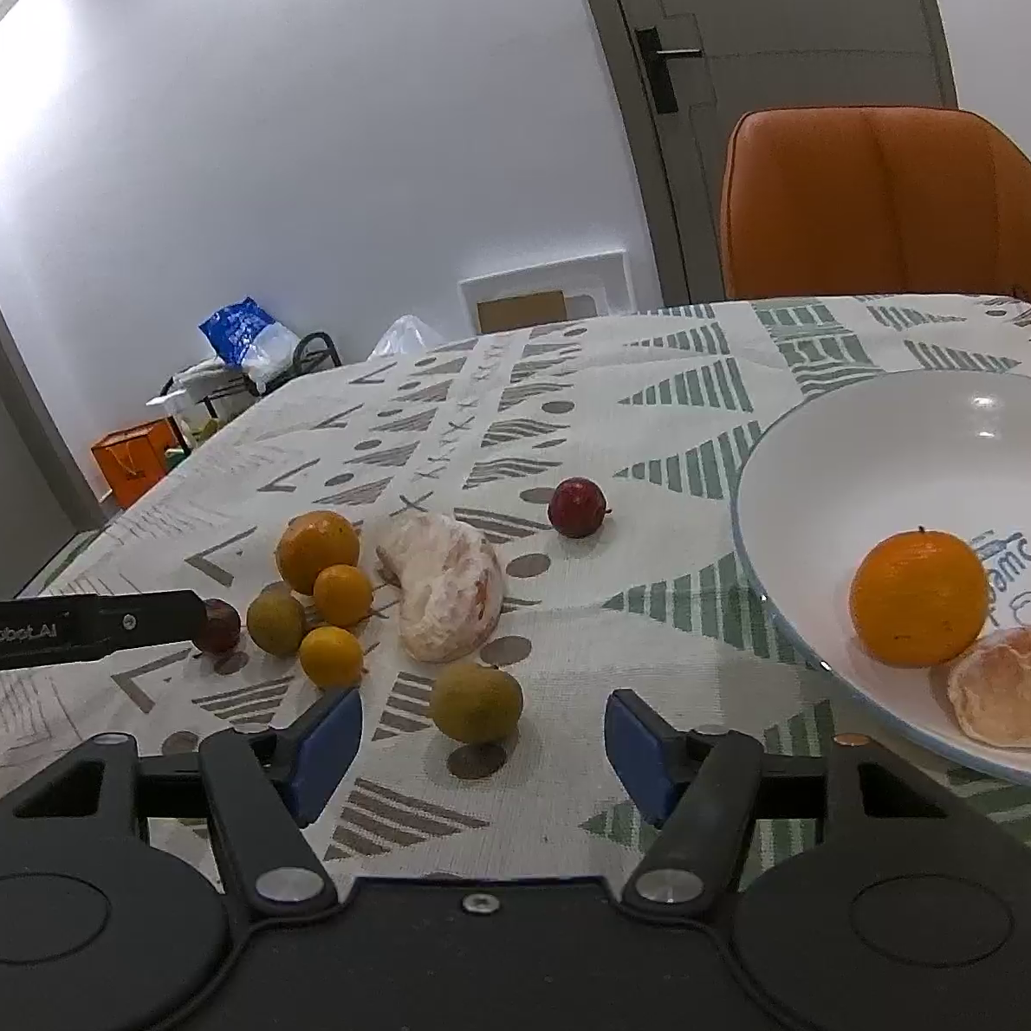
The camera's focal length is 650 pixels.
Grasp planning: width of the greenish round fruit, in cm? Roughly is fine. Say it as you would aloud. Three centimetres
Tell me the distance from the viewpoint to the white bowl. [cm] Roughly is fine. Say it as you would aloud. Twenty-two centimetres
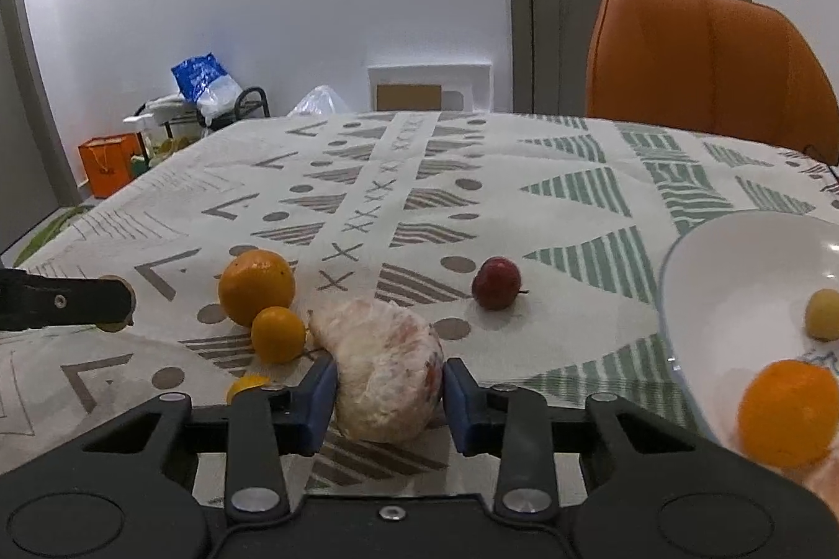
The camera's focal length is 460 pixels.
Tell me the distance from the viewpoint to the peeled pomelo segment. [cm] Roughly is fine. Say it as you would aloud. Thirteen centimetres
